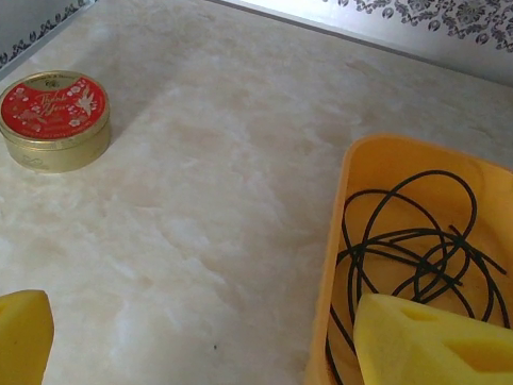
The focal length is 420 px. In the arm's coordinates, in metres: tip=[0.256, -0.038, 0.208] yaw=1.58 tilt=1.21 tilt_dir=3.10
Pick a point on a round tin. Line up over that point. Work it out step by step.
Round tin: pixel (52, 115)
Spot straight below the gripper: below the image
Offset right in the image ~ -0.110 m
Offset up in the image ~ 0.237 m
Image right, in the arm's axes = (cos(yaw), sin(yaw)) = (cos(1.58), sin(1.58)) = (-0.009, 1.000)
Image up, in the arm's axes = (-sin(yaw), cos(yaw)) = (-1.000, -0.009)
Move = offset right * image right + offset up * image up = -0.110 * (-0.009, 1.000) + 0.237 * (-1.000, -0.009) = (-0.236, -0.112) m
New position = tip + move = (0.256, -0.038) + (-0.236, -0.112) = (0.020, -0.150) m
Distance to move = sqrt((-0.236)**2 + (-0.112)**2) = 0.261 m
Lined up before moving (within 0.02 m)? 0.261 >= 0.02, so no
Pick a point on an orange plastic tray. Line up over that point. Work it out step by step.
Orange plastic tray: pixel (511, 230)
Spot straight below the gripper: below the image
Offset right in the image ~ 0.273 m
Offset up in the image ~ 0.152 m
Image right, in the arm's axes = (cos(yaw), sin(yaw)) = (cos(1.58), sin(1.58)) = (-0.009, 1.000)
Image up, in the arm's axes = (-sin(yaw), cos(yaw)) = (-1.000, -0.009)
Move = offset right * image right + offset up * image up = 0.273 * (-0.009, 1.000) + 0.152 * (-1.000, -0.009) = (-0.154, 0.272) m
New position = tip + move = (0.256, -0.038) + (-0.154, 0.272) = (0.102, 0.234) m
Distance to move = sqrt((-0.154)**2 + 0.272**2) = 0.313 m
Lined up before moving (within 0.02 m)? 0.313 >= 0.02, so no
